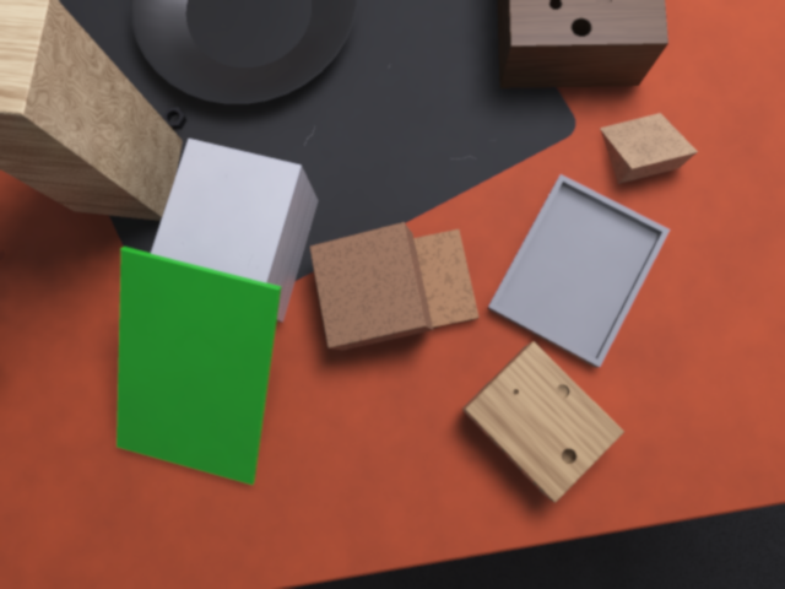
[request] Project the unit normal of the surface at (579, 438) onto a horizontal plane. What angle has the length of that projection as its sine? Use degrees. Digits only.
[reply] 0
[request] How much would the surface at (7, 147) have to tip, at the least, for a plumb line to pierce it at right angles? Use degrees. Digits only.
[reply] 90
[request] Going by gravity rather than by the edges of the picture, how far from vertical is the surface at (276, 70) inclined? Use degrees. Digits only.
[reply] 67
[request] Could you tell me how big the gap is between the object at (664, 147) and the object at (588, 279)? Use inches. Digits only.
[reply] 0.8
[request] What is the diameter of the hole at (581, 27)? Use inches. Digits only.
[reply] 0.6
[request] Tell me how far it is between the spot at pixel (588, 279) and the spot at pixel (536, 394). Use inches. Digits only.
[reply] 4.3
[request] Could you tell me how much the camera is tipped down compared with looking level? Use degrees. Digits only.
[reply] 80
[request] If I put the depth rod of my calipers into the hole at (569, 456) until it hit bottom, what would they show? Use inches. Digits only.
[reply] 0.5
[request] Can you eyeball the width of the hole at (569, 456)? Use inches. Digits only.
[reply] 0.4
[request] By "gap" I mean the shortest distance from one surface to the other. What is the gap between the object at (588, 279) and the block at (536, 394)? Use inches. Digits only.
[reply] 0.5
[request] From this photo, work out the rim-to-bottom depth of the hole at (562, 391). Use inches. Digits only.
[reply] 0.2
